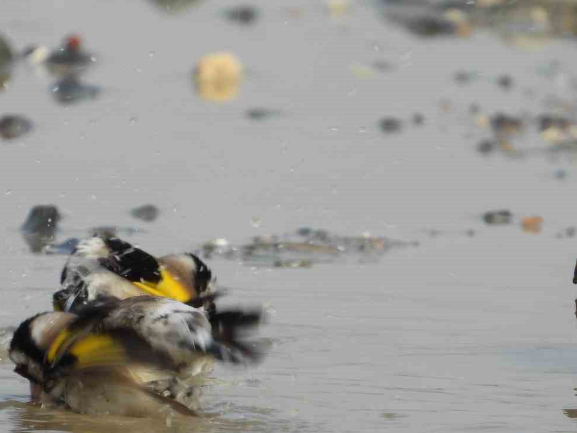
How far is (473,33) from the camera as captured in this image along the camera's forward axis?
1590 centimetres

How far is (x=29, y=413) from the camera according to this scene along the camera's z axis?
6337 mm

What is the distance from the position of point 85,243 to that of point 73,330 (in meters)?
0.92

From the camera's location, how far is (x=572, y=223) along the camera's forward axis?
9730 millimetres

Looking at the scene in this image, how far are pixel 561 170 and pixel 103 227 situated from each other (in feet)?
10.5

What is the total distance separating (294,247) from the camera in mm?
9150

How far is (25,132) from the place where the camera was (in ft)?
38.6

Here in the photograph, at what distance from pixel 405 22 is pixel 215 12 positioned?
1806 millimetres

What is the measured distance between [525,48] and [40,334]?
9533 millimetres

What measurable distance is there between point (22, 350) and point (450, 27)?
33.6ft

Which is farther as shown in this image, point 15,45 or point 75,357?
point 15,45

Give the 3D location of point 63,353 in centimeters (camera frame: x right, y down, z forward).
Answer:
(-80, 49, 627)

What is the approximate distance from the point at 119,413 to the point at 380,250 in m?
3.10

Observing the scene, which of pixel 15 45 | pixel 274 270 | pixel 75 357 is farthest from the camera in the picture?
pixel 15 45

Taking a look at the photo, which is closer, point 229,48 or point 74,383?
point 74,383

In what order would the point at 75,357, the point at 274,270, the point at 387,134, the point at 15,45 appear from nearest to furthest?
the point at 75,357
the point at 274,270
the point at 387,134
the point at 15,45

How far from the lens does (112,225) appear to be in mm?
9514

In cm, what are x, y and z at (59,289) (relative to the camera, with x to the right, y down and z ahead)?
(-100, 32, 769)

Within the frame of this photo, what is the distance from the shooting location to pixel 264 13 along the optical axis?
16650 millimetres

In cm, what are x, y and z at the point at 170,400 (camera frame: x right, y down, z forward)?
(-42, 65, 622)

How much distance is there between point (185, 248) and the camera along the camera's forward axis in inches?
354

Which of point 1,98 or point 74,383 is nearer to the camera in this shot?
point 74,383

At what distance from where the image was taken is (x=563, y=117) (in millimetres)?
12467
